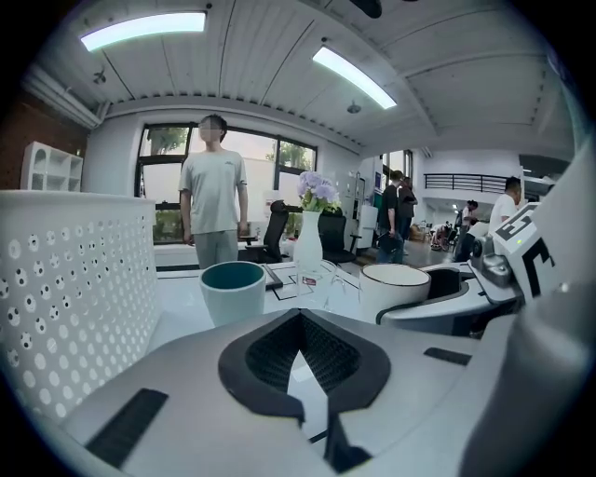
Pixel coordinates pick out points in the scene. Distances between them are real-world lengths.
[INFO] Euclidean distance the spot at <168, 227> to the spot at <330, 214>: 2861 mm
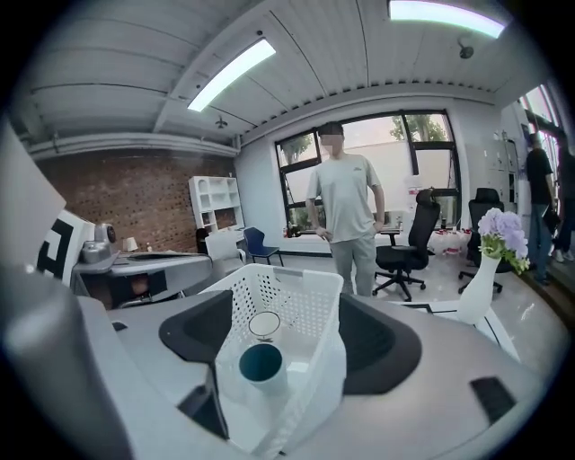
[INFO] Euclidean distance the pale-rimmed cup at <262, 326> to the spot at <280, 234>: 2681 mm
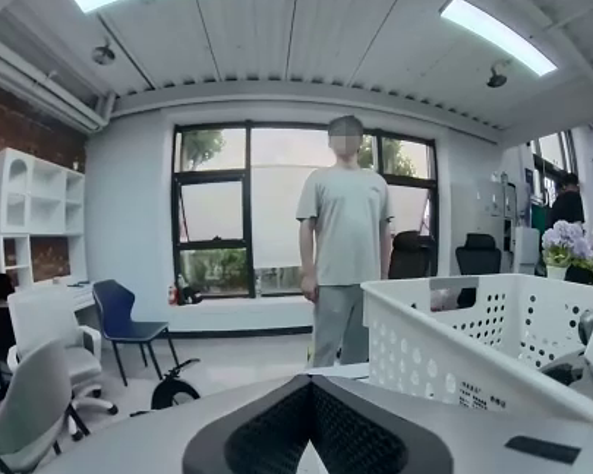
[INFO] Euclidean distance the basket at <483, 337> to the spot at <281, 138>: 2902 mm
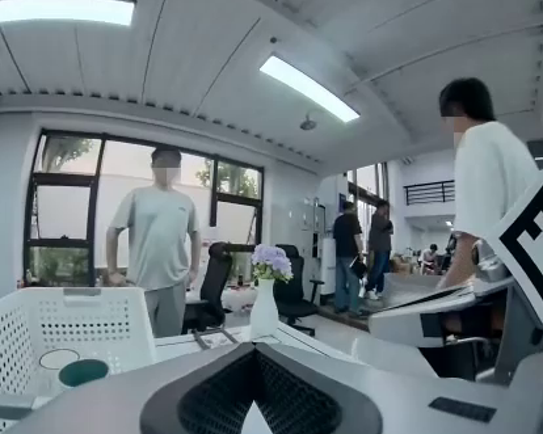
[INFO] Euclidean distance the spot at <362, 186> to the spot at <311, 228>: 3375 mm
